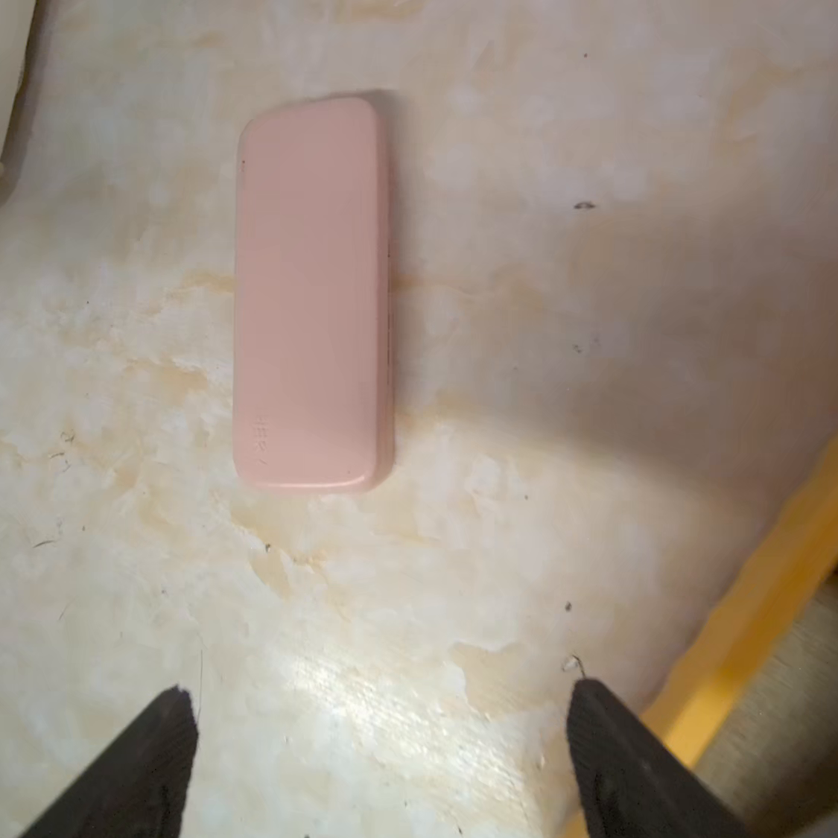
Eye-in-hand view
viewer distance to the pink case seen at (312, 294): 21.7 cm
the pink case seen at (312, 294) span across: 7.1 cm
approx. length of the pink case seen at (312, 294): 16.3 cm
